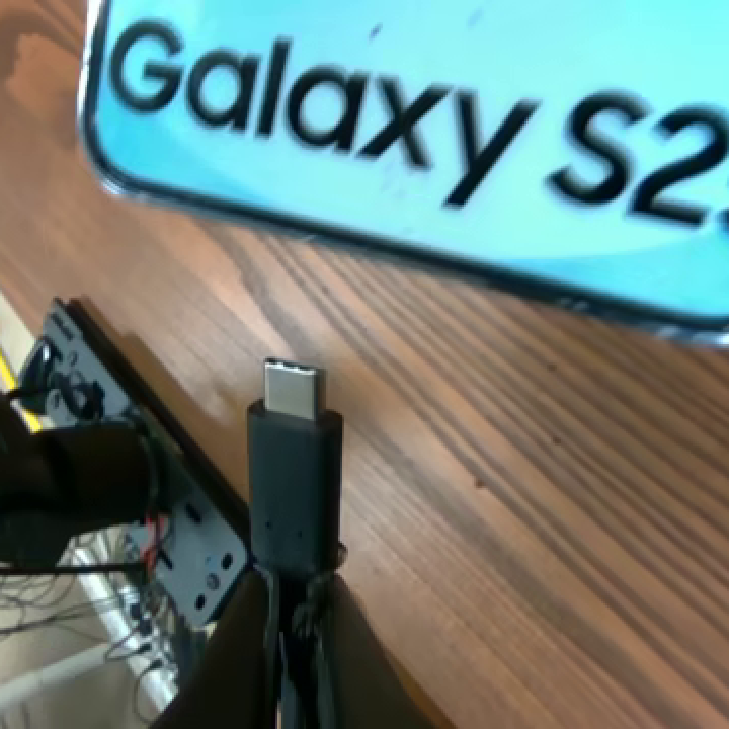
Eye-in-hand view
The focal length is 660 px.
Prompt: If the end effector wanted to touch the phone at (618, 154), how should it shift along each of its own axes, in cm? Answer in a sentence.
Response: It's 2.6cm right, 6.5cm up and 1.8cm back.

